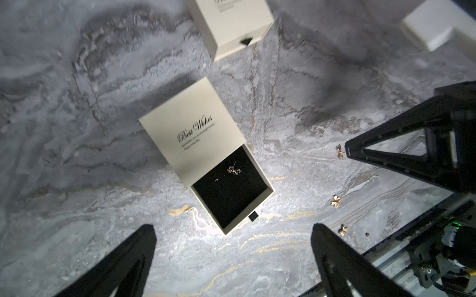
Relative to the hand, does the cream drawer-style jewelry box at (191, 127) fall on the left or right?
I'd say left.

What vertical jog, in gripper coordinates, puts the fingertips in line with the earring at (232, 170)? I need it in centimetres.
It's 2.5cm down.

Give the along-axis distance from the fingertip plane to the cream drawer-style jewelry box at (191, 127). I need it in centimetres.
About 9.4cm, forward only.

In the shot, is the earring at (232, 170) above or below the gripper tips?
In the shot, the earring at (232, 170) is above the gripper tips.

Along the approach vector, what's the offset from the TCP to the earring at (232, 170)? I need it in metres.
Around 0.091m forward.

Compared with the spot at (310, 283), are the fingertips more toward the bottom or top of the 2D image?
The fingertips are closer to the top edge than the spot at (310, 283).

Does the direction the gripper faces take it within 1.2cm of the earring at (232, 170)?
No

